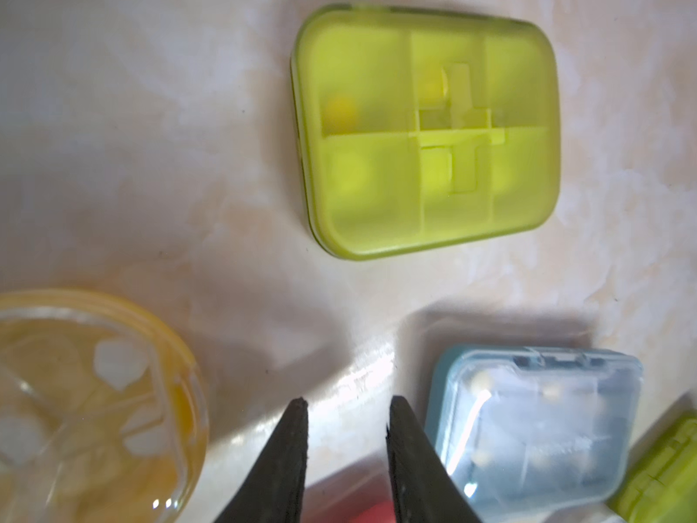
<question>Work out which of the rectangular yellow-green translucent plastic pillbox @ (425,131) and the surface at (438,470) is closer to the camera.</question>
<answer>surface at (438,470)</answer>
